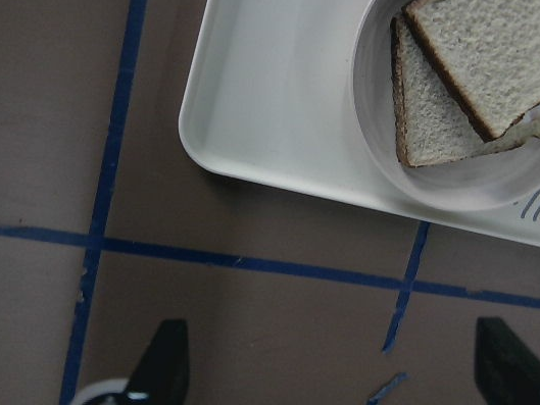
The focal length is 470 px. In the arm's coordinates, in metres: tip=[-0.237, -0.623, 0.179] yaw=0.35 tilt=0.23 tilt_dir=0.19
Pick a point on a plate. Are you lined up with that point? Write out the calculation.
Plate: at (488, 181)
Spot straight below the gripper: (251, 204)
Gap right in the picture ≈ 0.191 m
Gap up in the picture ≈ 0.007 m
Picture right, in the arm's axes = (cos(yaw), sin(yaw)) = (cos(0.35), sin(0.35)) = (0.939, 0.343)
Picture up, in the arm's axes = (-sin(yaw), cos(yaw)) = (-0.343, 0.939)
Move = gap right * picture right + gap up * picture up = 0.191 * (0.939, 0.343) + 0.007 * (-0.343, 0.939) = (0.177, 0.072) m
New position = tip + move = (-0.237, -0.623) + (0.177, 0.072) = (-0.060, -0.551) m
Length of the move = sqrt(0.177^2 + 0.072^2) = 0.191 m
Lined up (within 0.02 m)? 0.191 >= 0.02, so no
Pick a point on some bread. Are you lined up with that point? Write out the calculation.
Bread: at (518, 24)
Spot straight below the gripper: (251, 204)
Gap right in the picture ≈ 0.168 m
Gap up in the picture ≈ 0.120 m
Picture right, in the arm's axes = (cos(yaw), sin(yaw)) = (cos(0.35), sin(0.35)) = (0.939, 0.343)
Picture up, in the arm's axes = (-sin(yaw), cos(yaw)) = (-0.343, 0.939)
Move = gap right * picture right + gap up * picture up = 0.168 * (0.939, 0.343) + 0.120 * (-0.343, 0.939) = (0.117, 0.170) m
New position = tip + move = (-0.237, -0.623) + (0.117, 0.170) = (-0.120, -0.453) m
Length of the move = sqrt(0.117^2 + 0.170^2) = 0.206 m
Lined up (within 0.02 m)? 0.206 >= 0.02, so no
